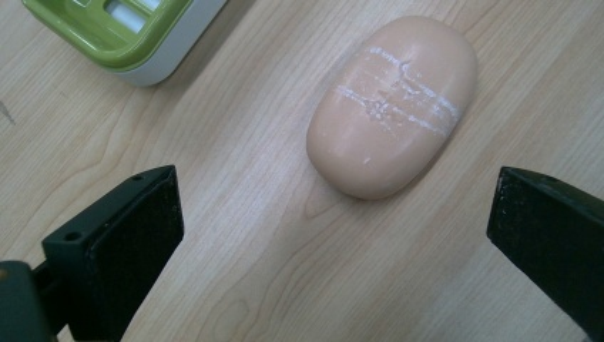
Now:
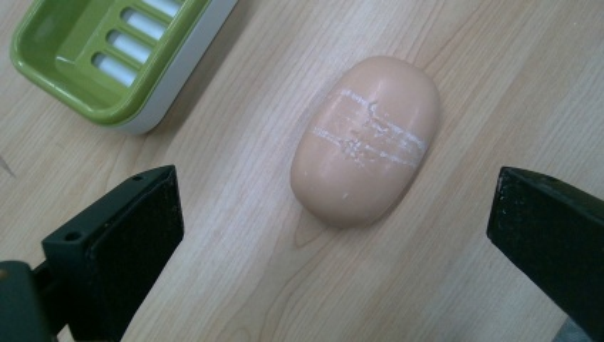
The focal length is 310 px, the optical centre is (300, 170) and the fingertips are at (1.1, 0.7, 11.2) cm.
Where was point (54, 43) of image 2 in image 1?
out of view
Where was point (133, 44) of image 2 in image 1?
out of view
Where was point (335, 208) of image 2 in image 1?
[354, 175]
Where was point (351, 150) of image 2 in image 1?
[377, 112]
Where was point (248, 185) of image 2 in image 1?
[259, 148]
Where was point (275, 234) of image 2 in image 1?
[284, 202]
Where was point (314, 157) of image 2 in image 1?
[335, 117]
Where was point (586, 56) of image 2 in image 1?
out of view
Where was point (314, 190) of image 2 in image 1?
[332, 152]
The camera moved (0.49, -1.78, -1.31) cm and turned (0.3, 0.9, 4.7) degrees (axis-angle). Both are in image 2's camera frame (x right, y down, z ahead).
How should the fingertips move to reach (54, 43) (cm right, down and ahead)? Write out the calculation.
Same point in image 1: out of view, so can't triangulate
Depth ~ 19.0 cm
Right of the camera ~ -15.3 cm
Down from the camera ~ -7.9 cm
From the fingertips = (right, down, depth) - fingertips = (-15.3, -7.9, 19.0) - (1.1, 0.7, 11.2) = (-16.4, -8.6, 7.8) cm
Would the fingertips close on that exact spot? no
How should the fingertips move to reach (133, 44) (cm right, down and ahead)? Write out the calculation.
Same point in image 1: out of view, so can't triangulate
Depth ~ 19.7 cm
Right of the camera ~ -10.8 cm
Down from the camera ~ -8.1 cm
From the fingertips = (right, down, depth) - fingertips = (-10.8, -8.1, 19.7) - (1.1, 0.7, 11.2) = (-11.9, -8.8, 8.5) cm
Would the fingertips close on that exact spot? no
